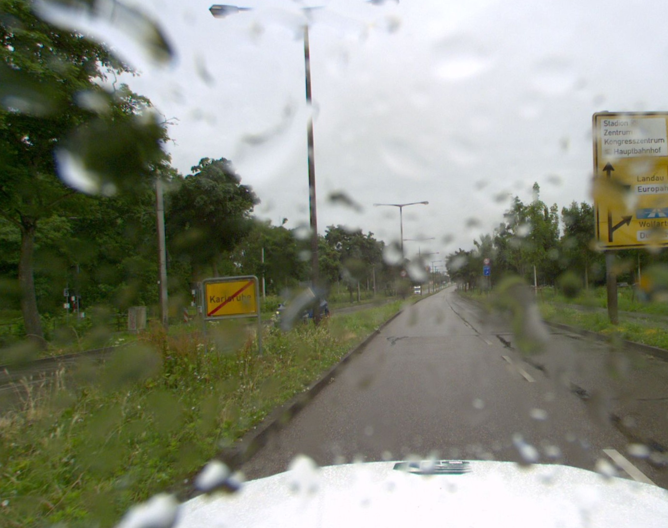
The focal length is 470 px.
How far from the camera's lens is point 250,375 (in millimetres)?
6569

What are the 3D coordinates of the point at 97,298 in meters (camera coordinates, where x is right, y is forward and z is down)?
(-18.39, 42.08, 2.85)

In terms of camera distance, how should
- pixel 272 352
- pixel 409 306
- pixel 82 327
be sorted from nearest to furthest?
pixel 272 352 < pixel 82 327 < pixel 409 306

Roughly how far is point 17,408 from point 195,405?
6.41 feet

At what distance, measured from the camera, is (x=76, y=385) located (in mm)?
6035

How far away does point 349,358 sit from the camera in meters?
9.95

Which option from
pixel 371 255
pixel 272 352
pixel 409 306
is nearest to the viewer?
pixel 272 352

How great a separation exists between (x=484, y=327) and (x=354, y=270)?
104 feet

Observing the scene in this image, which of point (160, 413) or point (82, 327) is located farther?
point (82, 327)

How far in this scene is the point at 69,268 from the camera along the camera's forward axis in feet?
127

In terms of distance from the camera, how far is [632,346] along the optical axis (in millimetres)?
10010

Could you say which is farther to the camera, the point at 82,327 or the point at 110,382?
the point at 82,327

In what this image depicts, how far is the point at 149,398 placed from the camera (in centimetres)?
603

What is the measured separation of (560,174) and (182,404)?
1324 cm

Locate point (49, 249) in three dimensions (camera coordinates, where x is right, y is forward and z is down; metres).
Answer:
(-19.38, 37.67, -0.90)

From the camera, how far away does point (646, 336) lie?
10.2 meters

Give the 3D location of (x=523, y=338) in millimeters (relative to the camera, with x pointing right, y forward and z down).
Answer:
(5631, 12977, 2185)

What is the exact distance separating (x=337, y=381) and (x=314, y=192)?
305 inches

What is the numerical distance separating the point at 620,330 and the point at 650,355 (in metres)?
3.16

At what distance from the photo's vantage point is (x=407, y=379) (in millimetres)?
7651

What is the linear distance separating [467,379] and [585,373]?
2.12 m

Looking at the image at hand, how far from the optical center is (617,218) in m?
13.1

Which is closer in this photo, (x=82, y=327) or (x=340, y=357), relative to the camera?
(x=340, y=357)
